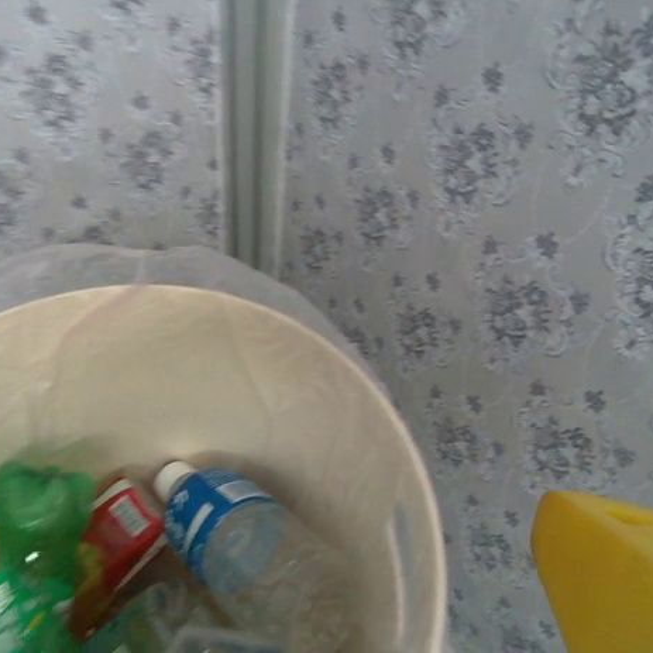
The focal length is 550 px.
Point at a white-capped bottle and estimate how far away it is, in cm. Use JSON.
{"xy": [275, 578], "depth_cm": 28.0}
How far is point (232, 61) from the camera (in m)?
0.40
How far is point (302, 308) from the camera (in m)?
0.28
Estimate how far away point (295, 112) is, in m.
0.41
